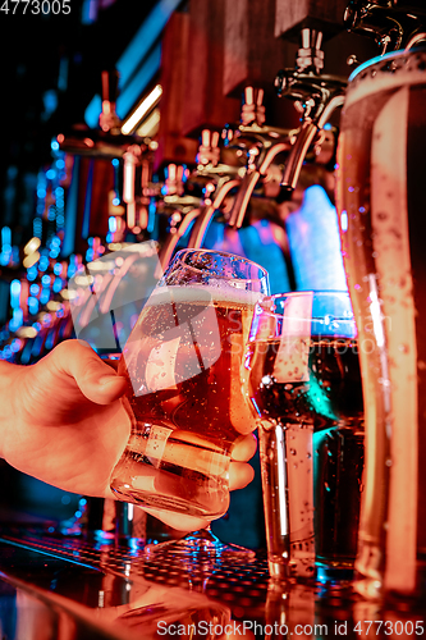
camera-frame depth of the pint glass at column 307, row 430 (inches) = 20.3
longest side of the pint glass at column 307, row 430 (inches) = 5.7
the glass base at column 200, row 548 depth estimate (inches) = 26.1
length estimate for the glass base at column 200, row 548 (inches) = 2.8
